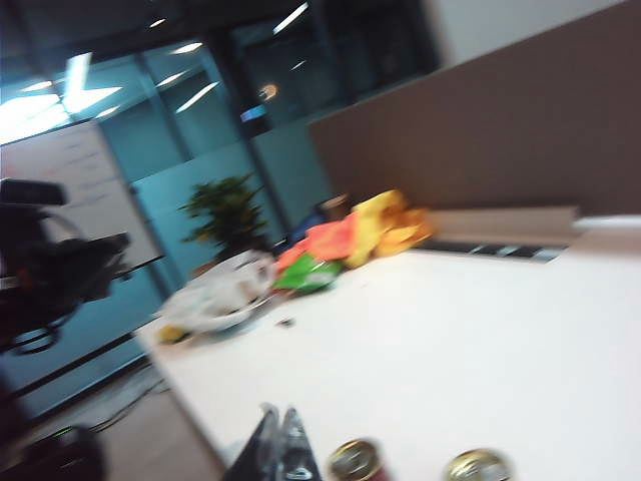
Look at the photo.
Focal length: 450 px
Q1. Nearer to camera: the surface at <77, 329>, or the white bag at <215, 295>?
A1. The white bag at <215, 295>

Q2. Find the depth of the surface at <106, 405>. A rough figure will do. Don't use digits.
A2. Two hundred sixty-one centimetres

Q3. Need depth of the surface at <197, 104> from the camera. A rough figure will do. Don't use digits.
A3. Three hundred sixteen centimetres

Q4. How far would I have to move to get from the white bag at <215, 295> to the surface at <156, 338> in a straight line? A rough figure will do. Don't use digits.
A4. Twenty-seven centimetres

